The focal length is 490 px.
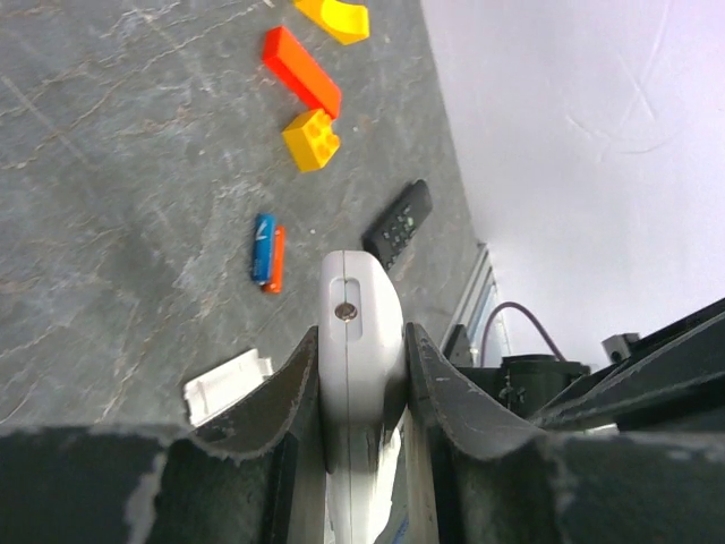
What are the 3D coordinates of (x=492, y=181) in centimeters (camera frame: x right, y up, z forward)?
(19.5, 13.5, 72.9)

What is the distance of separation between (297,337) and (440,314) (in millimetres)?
280

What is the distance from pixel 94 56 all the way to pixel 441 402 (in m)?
0.223

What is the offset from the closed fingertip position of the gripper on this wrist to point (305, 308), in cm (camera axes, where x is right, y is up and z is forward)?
(-4.2, -0.7, 19.6)

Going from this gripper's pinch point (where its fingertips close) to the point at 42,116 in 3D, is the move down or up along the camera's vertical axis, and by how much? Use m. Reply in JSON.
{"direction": "up", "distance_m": 0.082}

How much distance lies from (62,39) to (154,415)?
0.557ft

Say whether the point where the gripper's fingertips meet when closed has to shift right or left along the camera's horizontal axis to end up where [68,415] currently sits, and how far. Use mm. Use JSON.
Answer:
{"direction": "left", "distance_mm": 120}

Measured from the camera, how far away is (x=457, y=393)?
0.297 feet

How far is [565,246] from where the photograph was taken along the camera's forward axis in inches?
28.97

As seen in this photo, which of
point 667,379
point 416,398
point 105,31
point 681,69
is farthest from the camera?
point 681,69

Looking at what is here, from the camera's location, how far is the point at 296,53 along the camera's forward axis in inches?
13.24

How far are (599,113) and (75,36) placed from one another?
61.2cm

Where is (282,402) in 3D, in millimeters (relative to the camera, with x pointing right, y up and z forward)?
(-14, -23, 88)

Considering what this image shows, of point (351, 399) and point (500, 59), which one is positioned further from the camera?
point (500, 59)

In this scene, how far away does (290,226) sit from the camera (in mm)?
337

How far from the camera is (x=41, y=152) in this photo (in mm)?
196

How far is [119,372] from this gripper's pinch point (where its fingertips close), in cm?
13.2

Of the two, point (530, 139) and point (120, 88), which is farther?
point (530, 139)

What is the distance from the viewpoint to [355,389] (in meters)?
0.104

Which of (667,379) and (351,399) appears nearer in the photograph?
(351,399)

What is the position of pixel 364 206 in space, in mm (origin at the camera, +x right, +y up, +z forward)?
(2, 58, 434)

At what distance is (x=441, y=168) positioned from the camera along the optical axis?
0.630 meters

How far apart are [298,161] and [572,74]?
0.453m

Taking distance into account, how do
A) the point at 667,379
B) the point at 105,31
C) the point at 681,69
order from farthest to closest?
the point at 681,69 > the point at 105,31 > the point at 667,379

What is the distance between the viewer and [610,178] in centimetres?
66.3

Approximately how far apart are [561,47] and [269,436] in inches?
26.60

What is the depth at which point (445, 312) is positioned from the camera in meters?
0.595
